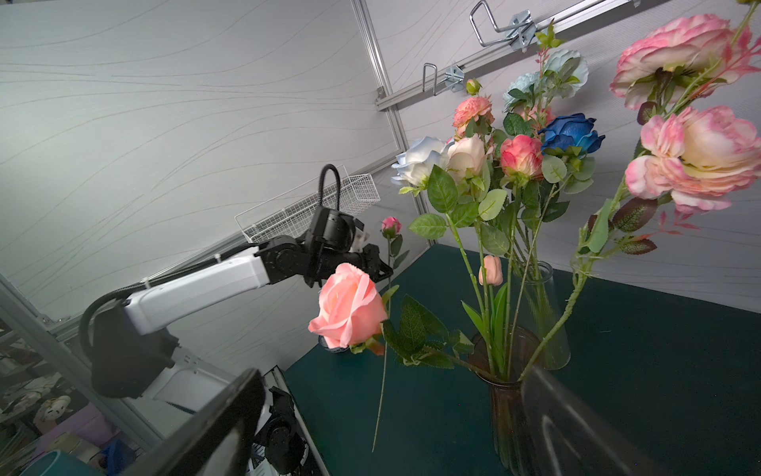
**Question:** Are the gripper fingertips closer than 27 cm to the dark vase at pixel column 508, row 411?
**Answer:** No

